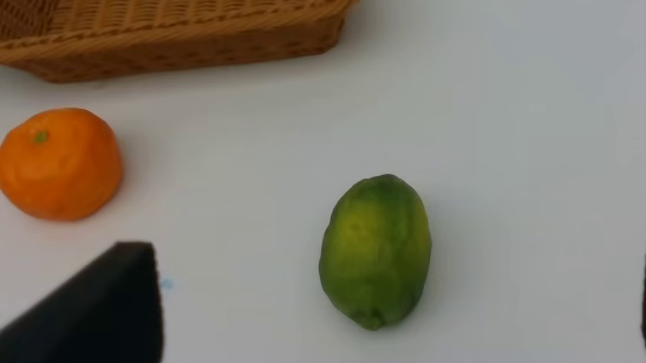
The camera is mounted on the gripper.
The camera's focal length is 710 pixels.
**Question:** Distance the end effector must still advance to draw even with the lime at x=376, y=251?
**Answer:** Estimated 203 mm.

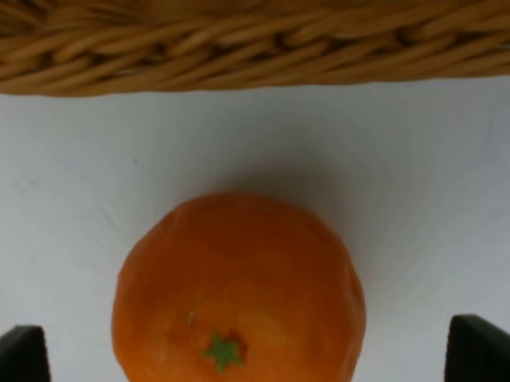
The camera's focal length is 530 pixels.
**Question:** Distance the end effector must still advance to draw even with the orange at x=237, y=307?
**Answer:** Estimated 18 mm.

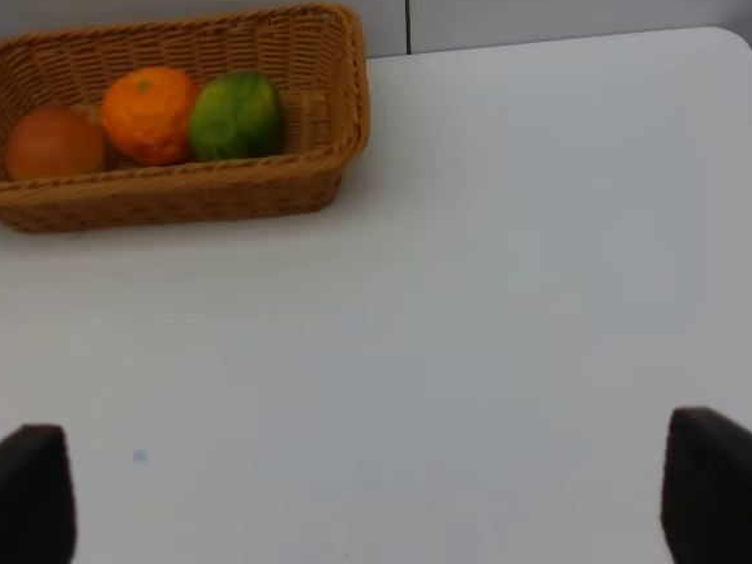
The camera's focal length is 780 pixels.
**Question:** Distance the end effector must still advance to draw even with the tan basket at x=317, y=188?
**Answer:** Estimated 394 mm.

